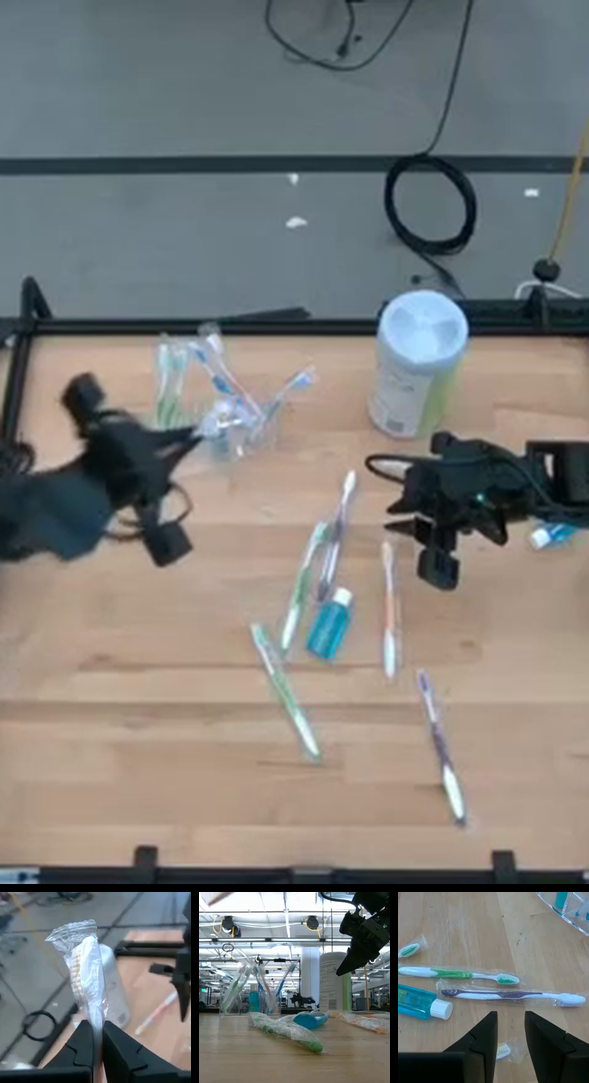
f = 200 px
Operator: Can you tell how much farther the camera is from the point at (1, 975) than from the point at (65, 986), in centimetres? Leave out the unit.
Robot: 68
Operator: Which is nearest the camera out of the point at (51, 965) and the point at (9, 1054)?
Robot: point at (9, 1054)
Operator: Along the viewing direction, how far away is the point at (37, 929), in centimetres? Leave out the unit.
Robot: 388
